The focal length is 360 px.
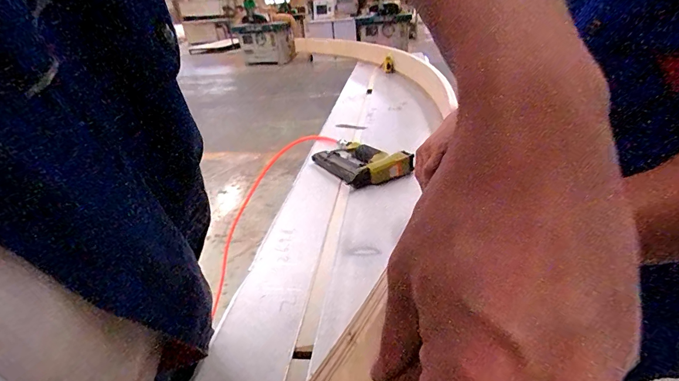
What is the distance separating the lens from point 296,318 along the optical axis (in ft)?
1.418

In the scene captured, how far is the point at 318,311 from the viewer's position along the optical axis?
0.442 metres

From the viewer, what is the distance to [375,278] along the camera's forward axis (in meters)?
0.483

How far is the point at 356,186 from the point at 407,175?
0.103 m

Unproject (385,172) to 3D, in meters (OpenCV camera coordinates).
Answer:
(0.088, -0.034, 0.697)

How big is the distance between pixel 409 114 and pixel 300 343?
85.0 centimetres

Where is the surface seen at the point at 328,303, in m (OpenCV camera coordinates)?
(-0.014, 0.140, 0.451)

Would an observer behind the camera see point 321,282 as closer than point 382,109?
Yes

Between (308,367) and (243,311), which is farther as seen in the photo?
(243,311)

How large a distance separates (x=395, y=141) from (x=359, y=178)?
1.472 feet

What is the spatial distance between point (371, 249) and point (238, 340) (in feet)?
0.725

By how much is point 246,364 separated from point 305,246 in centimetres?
21.0

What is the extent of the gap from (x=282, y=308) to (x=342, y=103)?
107.9 cm

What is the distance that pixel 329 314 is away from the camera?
1.424ft

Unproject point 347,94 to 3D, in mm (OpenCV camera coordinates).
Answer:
(32, -377, 1431)

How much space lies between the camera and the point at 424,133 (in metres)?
1.004

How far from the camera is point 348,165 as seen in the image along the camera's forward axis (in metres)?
0.735

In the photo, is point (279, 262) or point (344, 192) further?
point (344, 192)

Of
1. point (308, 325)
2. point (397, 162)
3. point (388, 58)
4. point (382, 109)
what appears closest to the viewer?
point (308, 325)

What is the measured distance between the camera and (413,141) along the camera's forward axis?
104.7 centimetres

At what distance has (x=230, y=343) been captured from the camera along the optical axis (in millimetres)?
404

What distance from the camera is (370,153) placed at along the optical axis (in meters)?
0.765

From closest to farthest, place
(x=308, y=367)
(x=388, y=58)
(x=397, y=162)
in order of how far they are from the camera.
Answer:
1. (x=308, y=367)
2. (x=397, y=162)
3. (x=388, y=58)
